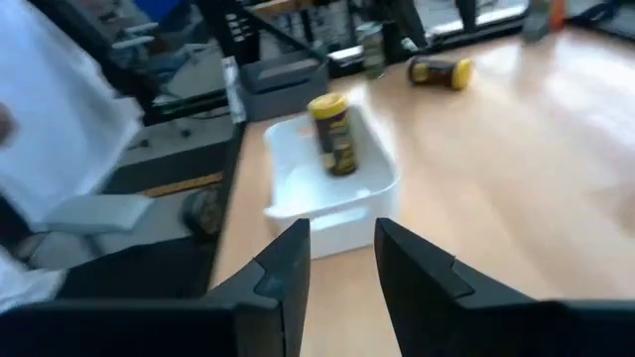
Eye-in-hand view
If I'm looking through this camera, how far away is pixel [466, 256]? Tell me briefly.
Somewhere near 32.1 cm.
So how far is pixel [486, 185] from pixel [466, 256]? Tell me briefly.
My estimate is 11.0 cm.
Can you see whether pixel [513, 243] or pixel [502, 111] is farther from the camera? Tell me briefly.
Pixel [502, 111] is farther.
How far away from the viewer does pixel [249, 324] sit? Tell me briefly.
It's about 4.1 cm away.
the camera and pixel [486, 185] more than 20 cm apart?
yep
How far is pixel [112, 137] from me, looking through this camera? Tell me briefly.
It's 286.9 cm away.
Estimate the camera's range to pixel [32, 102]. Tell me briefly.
It's 217.4 cm away.
